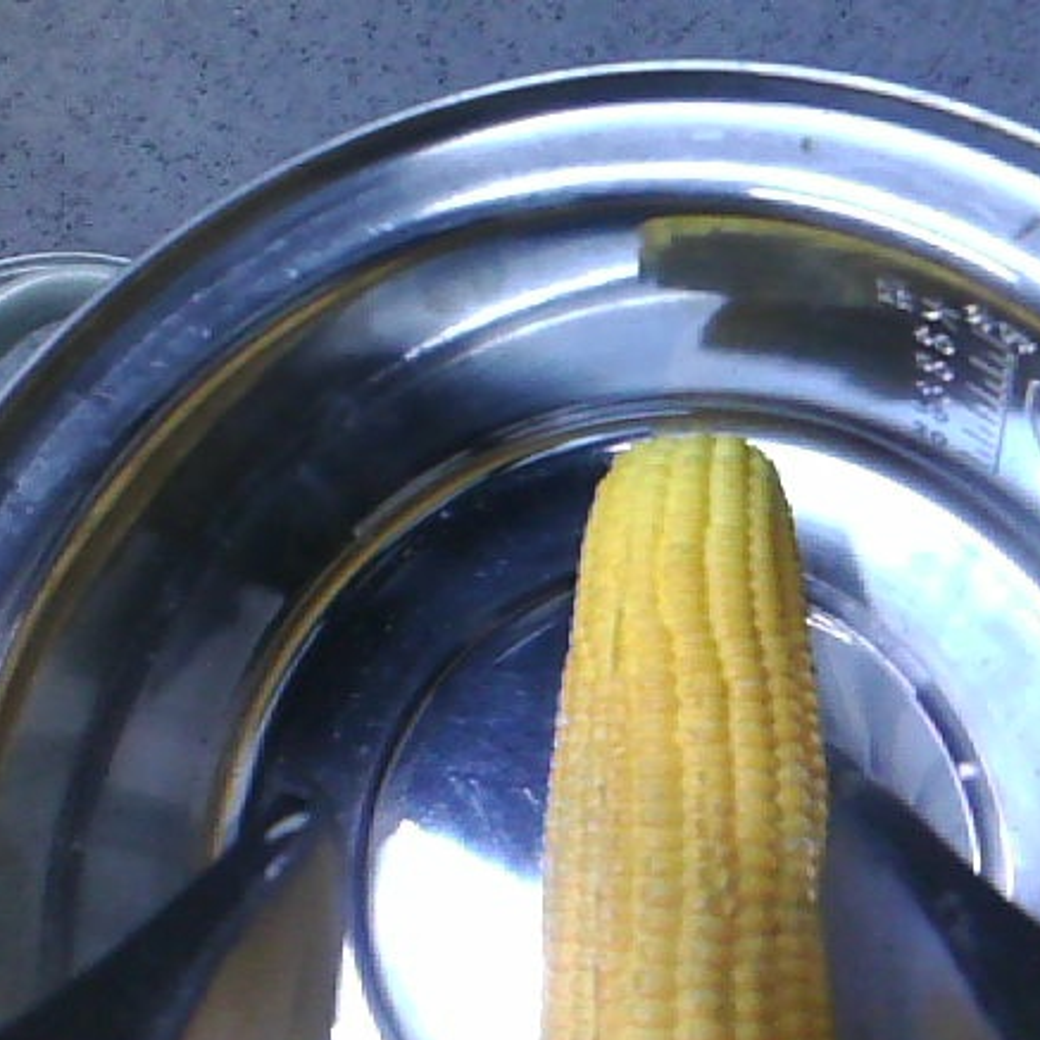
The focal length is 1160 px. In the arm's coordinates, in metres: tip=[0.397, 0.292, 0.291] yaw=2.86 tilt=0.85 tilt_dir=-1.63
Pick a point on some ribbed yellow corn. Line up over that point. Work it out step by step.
Ribbed yellow corn: at (688, 1012)
Where the gripper would land: (633, 899)
Gap right in the image ≈ 0.007 m
Gap up in the image ≈ -0.013 m
Image right, in the arm's axes = (cos(yaw), sin(yaw)) = (cos(2.86), sin(2.86)) = (-0.961, 0.278)
Image up, in the arm's axes = (-sin(yaw), cos(yaw)) = (-0.278, -0.961)
Move = gap right × image right + gap up × image up = 0.007 × (-0.961, 0.278) + (-0.013) × (-0.278, -0.961) = (-0.003, 0.014) m
Goal = tip + move = (0.397, 0.292) + (-0.003, 0.014) = (0.394, 0.306) m
Distance to move = √((-0.003)² + 0.014²) = 0.014 m
Lined up before moving (within 0.02 m)? 0.014 < 0.02, so yes
